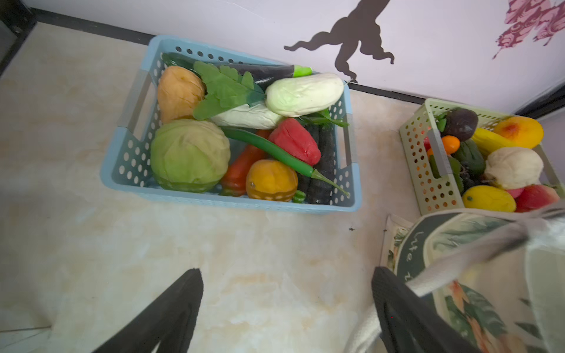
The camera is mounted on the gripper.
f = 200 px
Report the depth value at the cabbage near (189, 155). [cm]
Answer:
22.0 cm.
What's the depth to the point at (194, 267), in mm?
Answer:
258 mm.
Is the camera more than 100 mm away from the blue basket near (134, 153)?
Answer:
Yes.
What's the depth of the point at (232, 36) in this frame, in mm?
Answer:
390 mm.
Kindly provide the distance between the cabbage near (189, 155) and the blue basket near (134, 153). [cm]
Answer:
7.2 cm.
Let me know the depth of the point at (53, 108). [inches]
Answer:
11.1 in.
